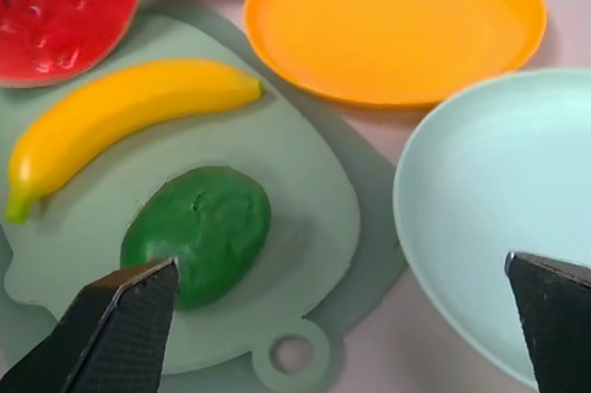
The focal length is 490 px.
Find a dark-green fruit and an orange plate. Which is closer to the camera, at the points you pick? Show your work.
Dark-green fruit: at (207, 219), depth ≈ 19.5 cm
Orange plate: at (381, 28), depth ≈ 33.5 cm
Depths: 19.5 < 33.5
Answer: dark-green fruit
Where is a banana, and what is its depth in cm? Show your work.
Location: (136, 97)
Edges: (8, 177), (223, 64)
Size in pixels = √((223 − 8)² + (177 − 64)²) = 243 px
Actual size ≈ 13.3 cm
Depth = focal length × actual size ÷ size in pixels = 490 × 13.3 ÷ 243 = 26.8 cm
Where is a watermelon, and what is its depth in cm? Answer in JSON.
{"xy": [16, 17], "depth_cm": 28.9}
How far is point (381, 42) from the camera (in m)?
0.327
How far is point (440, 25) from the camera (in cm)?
33.2
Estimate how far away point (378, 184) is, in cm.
26.0
